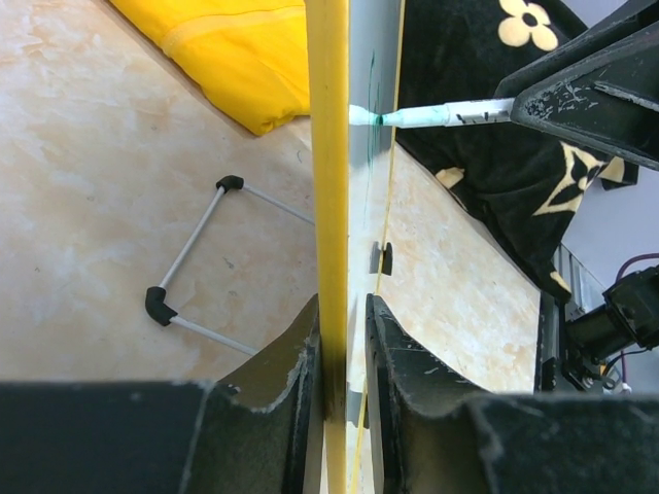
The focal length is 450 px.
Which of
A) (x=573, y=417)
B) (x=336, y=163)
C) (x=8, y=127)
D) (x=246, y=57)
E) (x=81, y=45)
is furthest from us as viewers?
(x=246, y=57)

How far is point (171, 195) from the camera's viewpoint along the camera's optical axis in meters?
0.338

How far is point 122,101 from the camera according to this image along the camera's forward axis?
1.202 feet

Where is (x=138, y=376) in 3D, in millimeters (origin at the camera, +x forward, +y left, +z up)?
(246, 104, -71)

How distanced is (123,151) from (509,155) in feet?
1.649

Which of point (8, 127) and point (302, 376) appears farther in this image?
point (8, 127)

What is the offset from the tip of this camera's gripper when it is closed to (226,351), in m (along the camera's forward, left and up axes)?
(0.138, 0.072, -0.048)

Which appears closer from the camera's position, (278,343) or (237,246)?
(278,343)

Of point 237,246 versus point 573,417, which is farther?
point 237,246

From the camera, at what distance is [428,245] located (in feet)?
1.742

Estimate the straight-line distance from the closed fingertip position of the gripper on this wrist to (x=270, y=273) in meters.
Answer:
0.209

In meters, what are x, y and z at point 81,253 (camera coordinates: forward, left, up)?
(0.269, 0.147, -0.004)

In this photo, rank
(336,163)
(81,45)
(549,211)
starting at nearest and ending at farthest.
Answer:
(336,163) → (81,45) → (549,211)

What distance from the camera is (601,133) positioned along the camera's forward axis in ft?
0.651

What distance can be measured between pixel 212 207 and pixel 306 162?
15.6 centimetres

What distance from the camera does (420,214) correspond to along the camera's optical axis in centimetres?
57.0

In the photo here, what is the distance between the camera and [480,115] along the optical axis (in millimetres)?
192

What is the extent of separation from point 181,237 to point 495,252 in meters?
0.476

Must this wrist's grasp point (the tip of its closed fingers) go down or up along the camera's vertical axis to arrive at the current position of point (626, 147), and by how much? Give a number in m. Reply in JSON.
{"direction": "up", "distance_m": 0.065}

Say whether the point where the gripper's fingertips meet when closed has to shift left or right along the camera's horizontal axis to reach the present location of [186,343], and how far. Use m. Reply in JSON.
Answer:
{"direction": "left", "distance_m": 0.093}

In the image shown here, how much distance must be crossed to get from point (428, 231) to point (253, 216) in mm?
257

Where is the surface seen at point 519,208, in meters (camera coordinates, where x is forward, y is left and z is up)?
(0.631, -0.274, 0.056)

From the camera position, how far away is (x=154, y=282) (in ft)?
0.940

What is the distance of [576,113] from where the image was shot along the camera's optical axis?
0.193 meters

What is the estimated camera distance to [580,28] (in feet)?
2.152

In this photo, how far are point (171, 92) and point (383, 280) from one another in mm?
266

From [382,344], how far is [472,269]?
0.492 m
